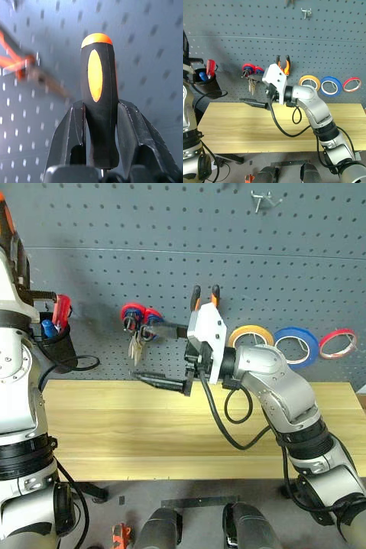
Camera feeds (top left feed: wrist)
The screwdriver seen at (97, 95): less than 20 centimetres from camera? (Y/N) Y
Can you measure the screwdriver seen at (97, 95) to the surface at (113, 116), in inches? Just about 0.6 inches.
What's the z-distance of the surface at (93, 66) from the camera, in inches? Looks like 3.6 inches.
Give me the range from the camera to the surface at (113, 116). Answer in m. Depth: 0.091 metres.
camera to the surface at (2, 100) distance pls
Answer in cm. It's roughly 22.2 centimetres from the lens.
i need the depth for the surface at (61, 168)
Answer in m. Its depth is about 0.050 metres.
